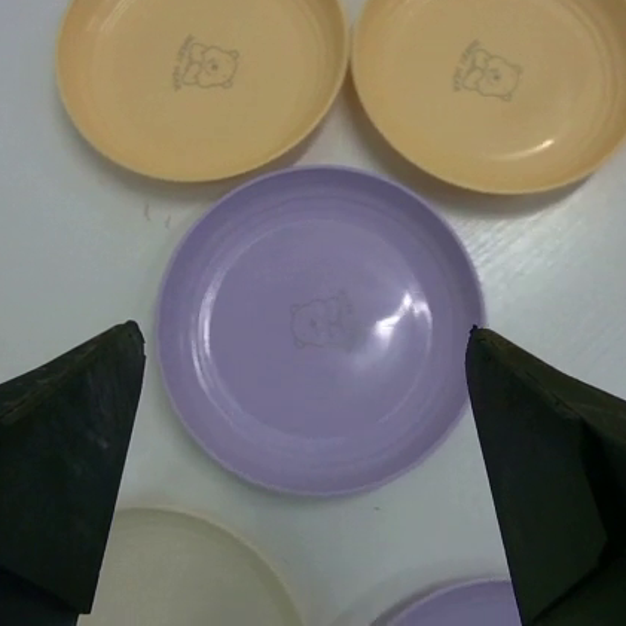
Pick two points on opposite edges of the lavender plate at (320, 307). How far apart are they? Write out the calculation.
Real size ~ 20.1 cm
Edges: (284, 491), (349, 169)
Size in the image = sqrt((349 - 284)**2 + (491 - 169)**2) = 328 px
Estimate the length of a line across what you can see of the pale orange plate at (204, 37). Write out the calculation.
Real size ~ 19.7 cm
Edges: (58, 52), (347, 52)
Size in the image = 347 - 58 = 289 px
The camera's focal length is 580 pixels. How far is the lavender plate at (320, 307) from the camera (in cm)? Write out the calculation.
Depth = focal length * real size / size in the image = 580 * 20.1 / 328 = 35.5 cm
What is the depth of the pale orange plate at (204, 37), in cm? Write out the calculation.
Depth = focal length * real size / size in the image = 580 * 19.7 / 289 = 39.5 cm
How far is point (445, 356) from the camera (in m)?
0.361
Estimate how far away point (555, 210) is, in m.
0.387
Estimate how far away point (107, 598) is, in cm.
33.5
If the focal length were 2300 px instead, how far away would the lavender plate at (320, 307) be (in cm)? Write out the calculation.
Depth = focal length * real size / size in the image = 2300 * 20.1 / 328 = 140.9 cm
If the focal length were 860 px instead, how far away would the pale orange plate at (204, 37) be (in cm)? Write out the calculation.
Depth = focal length * real size / size in the image = 860 * 19.7 / 289 = 58.6 cm
